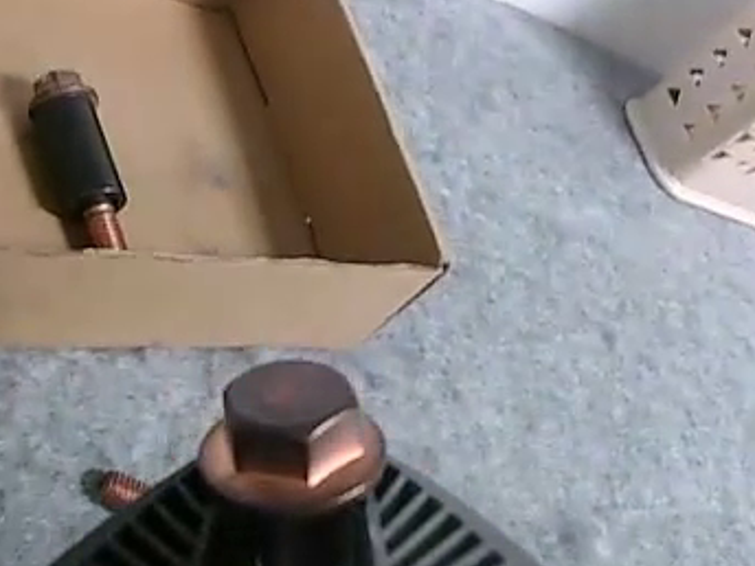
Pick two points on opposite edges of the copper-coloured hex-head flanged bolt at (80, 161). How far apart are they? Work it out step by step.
Actual size ≈ 1.9 cm
Endpoints: (48, 171), (111, 153)
Apparent size = √((111 - 48)² + (171 - 153)²) = 66 px
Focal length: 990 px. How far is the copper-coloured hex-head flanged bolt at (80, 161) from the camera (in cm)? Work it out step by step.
Depth = focal length × actual size / apparent size = 990 × 1.9 / 66 = 28.5 cm
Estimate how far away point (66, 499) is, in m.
0.250
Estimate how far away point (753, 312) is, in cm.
56.0
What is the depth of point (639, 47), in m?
0.627
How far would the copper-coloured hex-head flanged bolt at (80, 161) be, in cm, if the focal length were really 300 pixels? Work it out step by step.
Depth = focal length × actual size / apparent size = 300 × 1.9 / 66 = 8.6 cm
